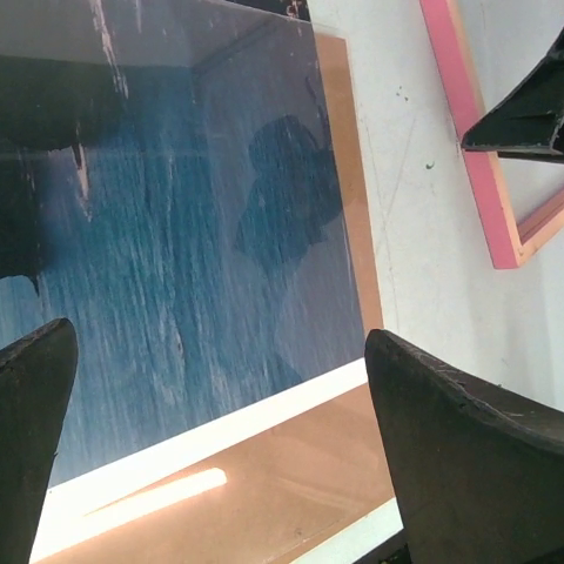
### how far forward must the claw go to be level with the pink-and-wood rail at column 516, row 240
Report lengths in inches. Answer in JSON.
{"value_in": 8.6}

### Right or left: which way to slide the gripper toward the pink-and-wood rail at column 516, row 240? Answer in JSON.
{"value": "right"}

